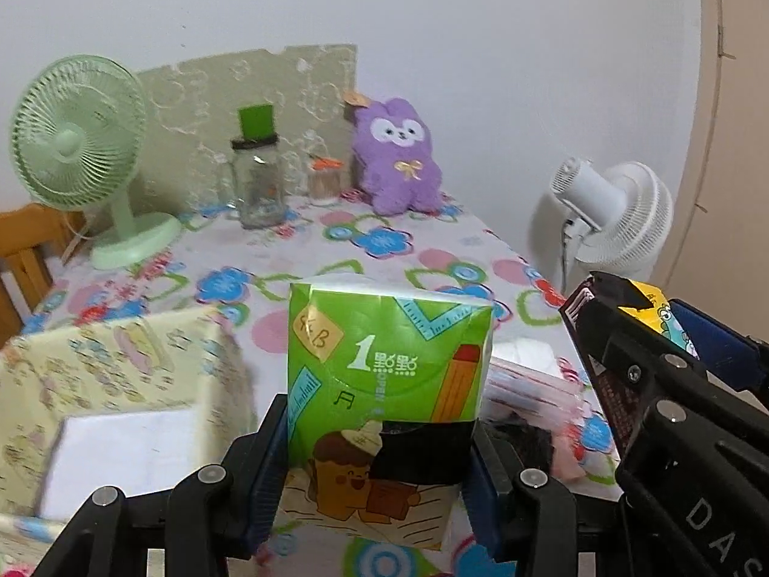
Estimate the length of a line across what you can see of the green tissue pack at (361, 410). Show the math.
Physical size ≈ 4.8 cm
Edges: (288, 401), (471, 425)
Apparent size = √((471 - 288)² + (425 - 401)²) = 185 px
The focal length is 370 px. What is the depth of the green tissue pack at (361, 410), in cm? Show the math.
Depth = focal length · physical size / apparent size = 370 · 4.8 / 185 = 9.6 cm
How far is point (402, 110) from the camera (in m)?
0.599
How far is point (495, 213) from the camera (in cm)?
82.3
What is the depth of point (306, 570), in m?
0.183
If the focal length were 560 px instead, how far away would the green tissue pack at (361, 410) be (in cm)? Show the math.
Depth = focal length · physical size / apparent size = 560 · 4.8 / 185 = 14.5 cm
